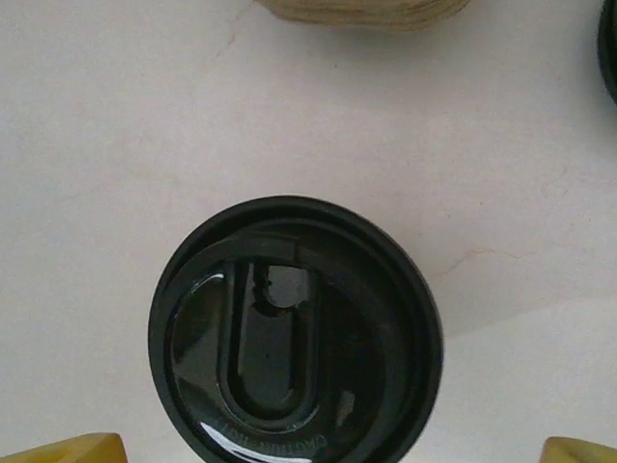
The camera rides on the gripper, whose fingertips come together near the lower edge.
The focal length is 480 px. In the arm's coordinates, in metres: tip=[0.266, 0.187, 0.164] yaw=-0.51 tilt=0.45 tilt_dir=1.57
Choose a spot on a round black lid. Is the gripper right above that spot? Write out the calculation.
Round black lid: pixel (296, 346)
Spot straight below the gripper: (359, 411)
Gap right in the picture ~ -0.017 m
Gap up in the picture ~ 0.016 m
Picture right, in the arm's axes = (cos(yaw), sin(yaw)) = (cos(-0.51), sin(-0.51)) = (0.873, -0.488)
Picture up, in the arm's axes = (-sin(yaw), cos(yaw)) = (0.488, 0.873)
Move = gap right * picture right + gap up * picture up = -0.017 * (0.873, -0.488) + 0.016 * (0.488, 0.873) = (-0.007, 0.022) m
New position = tip + move = (0.266, 0.187) + (-0.007, 0.022) = (0.259, 0.209) m
Distance to move = sqrt((-0.007)**2 + 0.022**2) = 0.023 m
Lined up (within 0.02 m)? 0.023 >= 0.02, so no
